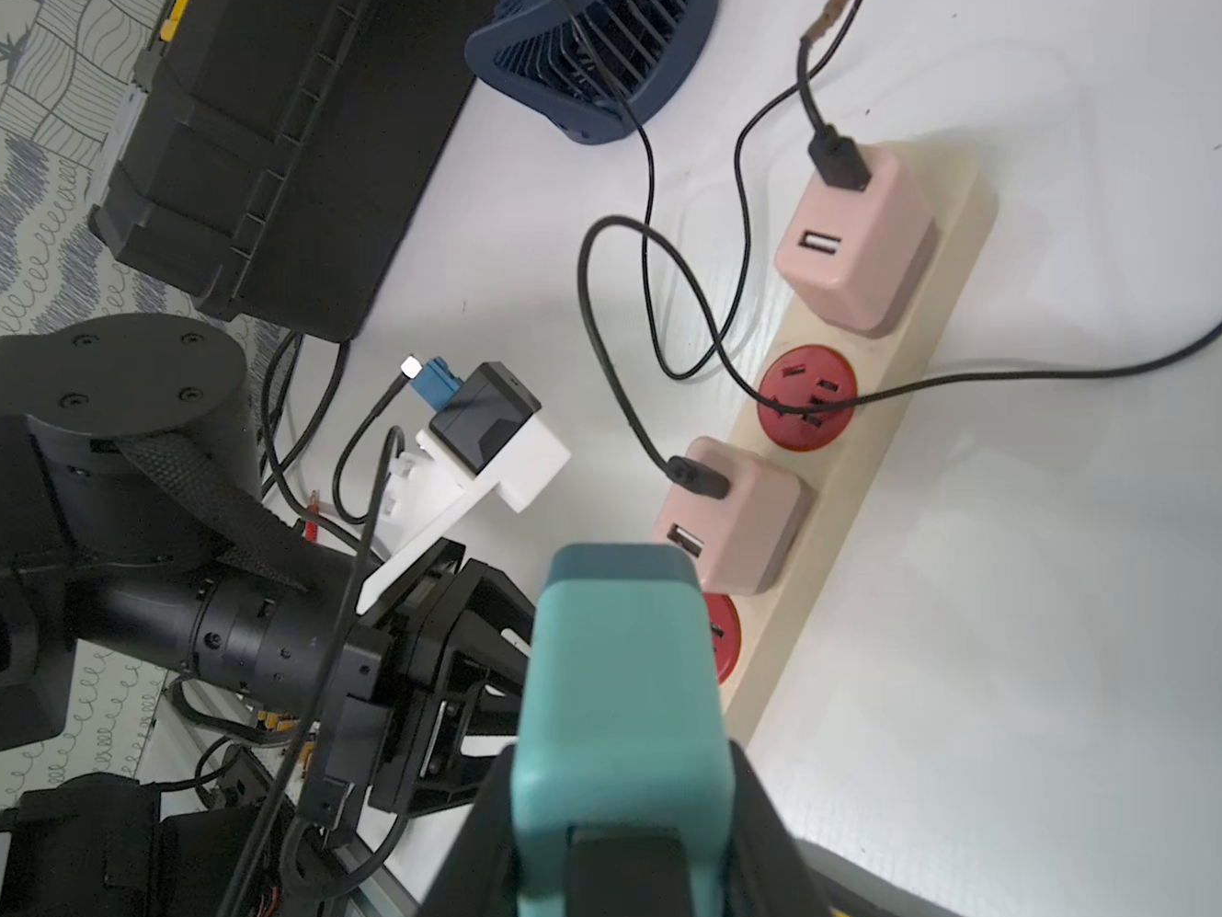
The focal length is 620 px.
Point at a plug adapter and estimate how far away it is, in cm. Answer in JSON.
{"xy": [852, 256], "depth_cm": 19.7}
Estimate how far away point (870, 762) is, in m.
0.211
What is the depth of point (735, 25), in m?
0.347
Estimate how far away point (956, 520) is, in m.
0.214
